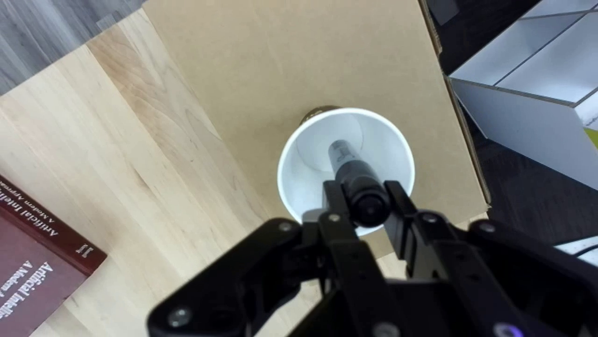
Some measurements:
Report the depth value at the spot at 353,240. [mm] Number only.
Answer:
106
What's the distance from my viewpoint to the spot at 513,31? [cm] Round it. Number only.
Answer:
114
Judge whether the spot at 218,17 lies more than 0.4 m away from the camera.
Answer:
No.
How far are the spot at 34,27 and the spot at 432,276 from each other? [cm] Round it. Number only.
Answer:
149
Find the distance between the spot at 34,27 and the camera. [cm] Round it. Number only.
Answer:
115
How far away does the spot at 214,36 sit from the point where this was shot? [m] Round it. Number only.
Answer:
0.29
